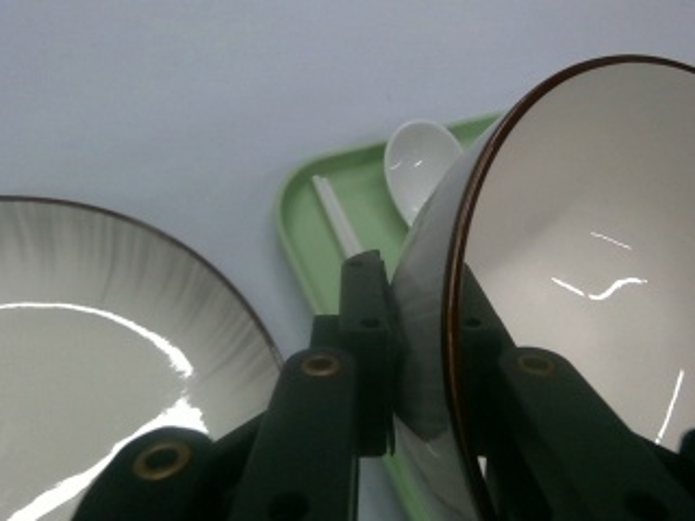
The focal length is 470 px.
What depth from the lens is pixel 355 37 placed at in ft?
0.900

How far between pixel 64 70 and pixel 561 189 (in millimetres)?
222

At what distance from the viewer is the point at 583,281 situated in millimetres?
140

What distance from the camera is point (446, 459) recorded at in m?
0.071

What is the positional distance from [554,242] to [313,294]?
9.4 cm

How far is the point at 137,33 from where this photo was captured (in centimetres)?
23.9

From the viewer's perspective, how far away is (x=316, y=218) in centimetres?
20.9

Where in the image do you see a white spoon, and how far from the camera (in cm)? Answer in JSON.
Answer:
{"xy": [415, 163], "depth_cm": 21.8}

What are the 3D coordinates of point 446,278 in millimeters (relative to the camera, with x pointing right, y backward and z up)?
(15, -73, -3)

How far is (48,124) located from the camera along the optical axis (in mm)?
205

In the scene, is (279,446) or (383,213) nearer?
(279,446)

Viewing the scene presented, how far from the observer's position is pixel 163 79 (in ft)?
0.754

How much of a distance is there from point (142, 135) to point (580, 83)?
184 mm

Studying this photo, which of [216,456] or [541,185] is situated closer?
[216,456]

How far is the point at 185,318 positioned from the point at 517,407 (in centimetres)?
13.1

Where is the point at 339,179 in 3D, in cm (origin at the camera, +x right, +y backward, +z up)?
(-0.3, -22.1, 3.8)

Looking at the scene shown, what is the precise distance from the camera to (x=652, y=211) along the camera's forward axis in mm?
131

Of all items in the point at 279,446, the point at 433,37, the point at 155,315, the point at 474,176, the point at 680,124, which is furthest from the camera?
the point at 433,37
